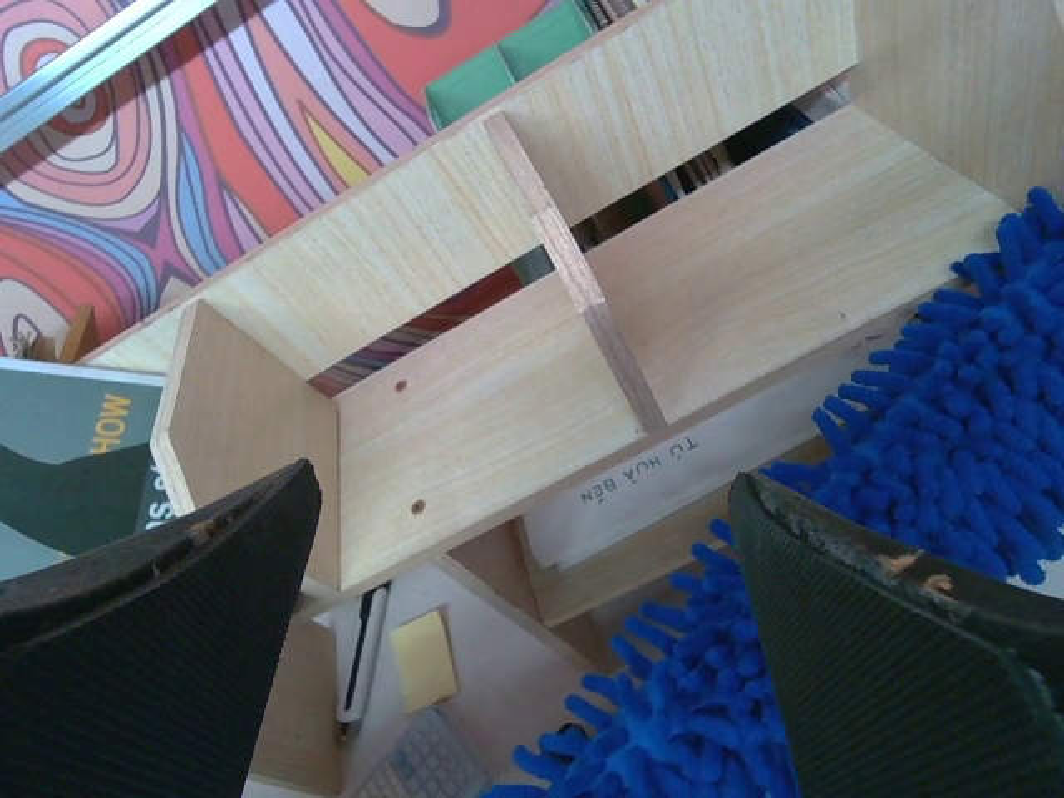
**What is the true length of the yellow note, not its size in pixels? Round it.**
approximately 3 in

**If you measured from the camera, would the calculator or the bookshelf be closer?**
the bookshelf

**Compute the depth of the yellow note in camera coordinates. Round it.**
approximately 23 in

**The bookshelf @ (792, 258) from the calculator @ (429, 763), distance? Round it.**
approximately 18 in

